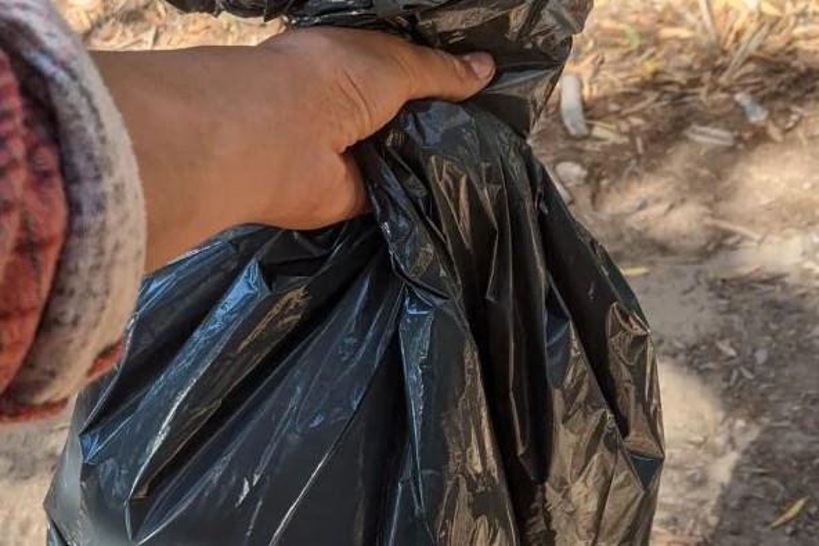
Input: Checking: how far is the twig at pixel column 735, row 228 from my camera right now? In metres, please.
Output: Roughly 1.986 metres from the viewpoint.
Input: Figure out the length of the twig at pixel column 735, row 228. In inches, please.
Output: I'd guess 2.4 inches.
